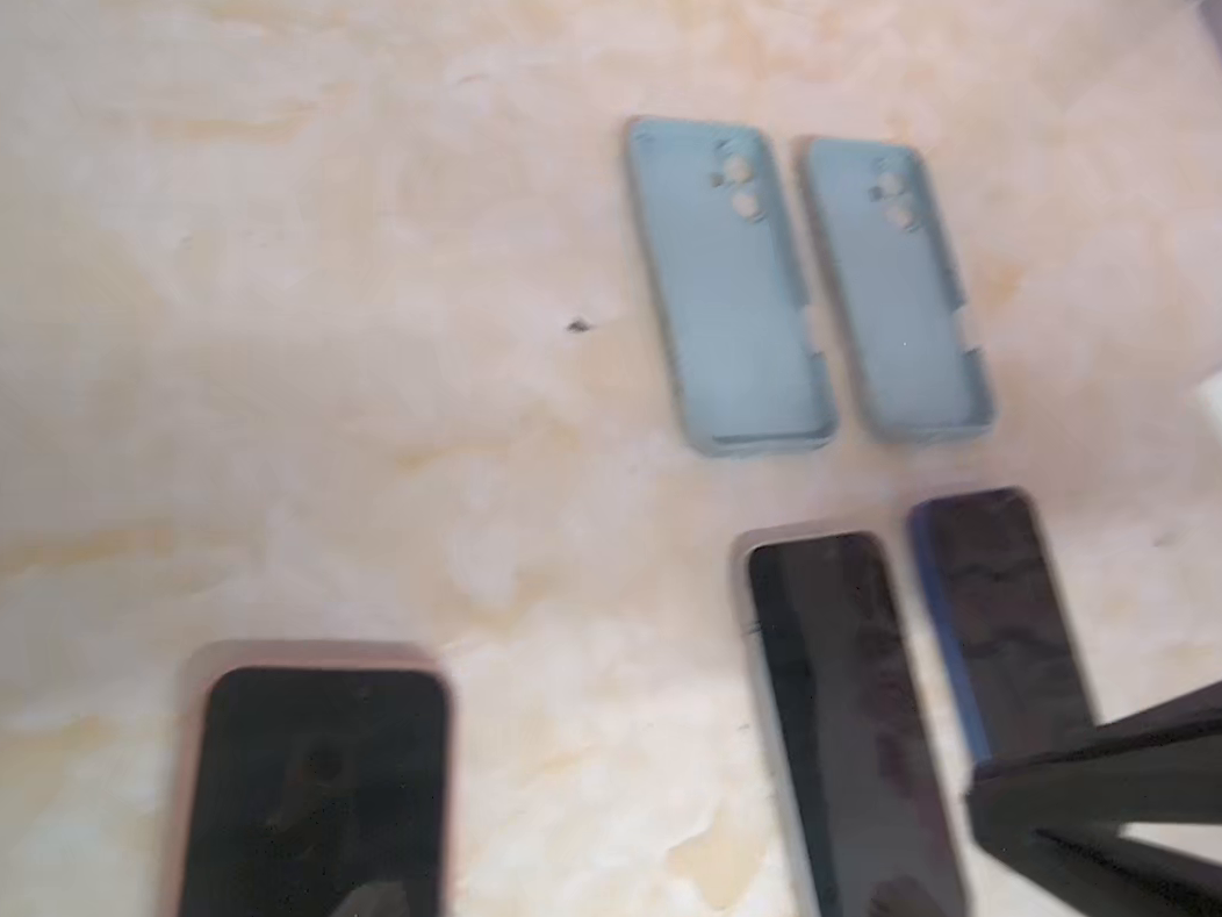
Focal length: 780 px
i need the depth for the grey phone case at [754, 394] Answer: 33.5 cm
